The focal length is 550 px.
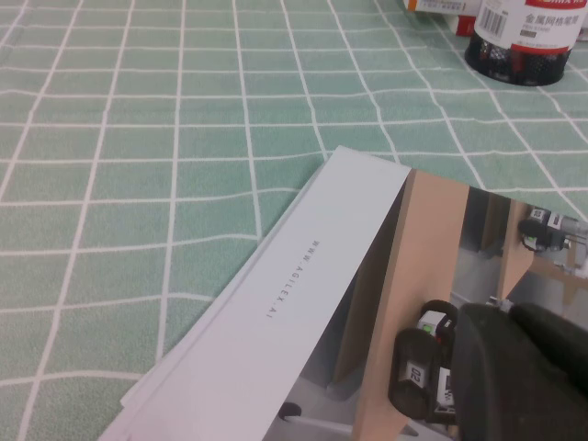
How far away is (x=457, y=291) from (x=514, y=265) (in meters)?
0.038

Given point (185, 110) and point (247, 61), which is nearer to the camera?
point (185, 110)

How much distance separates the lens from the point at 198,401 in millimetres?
229

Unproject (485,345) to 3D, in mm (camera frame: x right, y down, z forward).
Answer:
(32, 19, 92)

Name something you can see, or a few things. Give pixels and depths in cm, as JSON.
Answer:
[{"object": "pen holder", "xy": [524, 41], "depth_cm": 44.1}, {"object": "open brochure", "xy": [367, 304], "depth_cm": 27.0}, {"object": "green checked tablecloth", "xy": [185, 138], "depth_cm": 37.7}]

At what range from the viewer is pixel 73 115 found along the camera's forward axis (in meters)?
0.389

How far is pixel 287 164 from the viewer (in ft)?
1.182

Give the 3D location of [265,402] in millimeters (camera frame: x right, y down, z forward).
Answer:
(-9, 72, 230)

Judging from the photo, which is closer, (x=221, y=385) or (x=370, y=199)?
(x=221, y=385)

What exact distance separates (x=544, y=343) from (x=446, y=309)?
0.575 feet

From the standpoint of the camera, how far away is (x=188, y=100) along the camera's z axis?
0.414m

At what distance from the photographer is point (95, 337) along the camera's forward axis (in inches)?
10.01

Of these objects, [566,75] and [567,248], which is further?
[566,75]

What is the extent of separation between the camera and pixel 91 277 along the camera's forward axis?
28.1 centimetres

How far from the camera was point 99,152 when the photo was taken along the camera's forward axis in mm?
359

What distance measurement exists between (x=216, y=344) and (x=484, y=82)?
0.335 metres

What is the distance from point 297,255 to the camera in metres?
0.289

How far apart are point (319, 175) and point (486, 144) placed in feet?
0.441
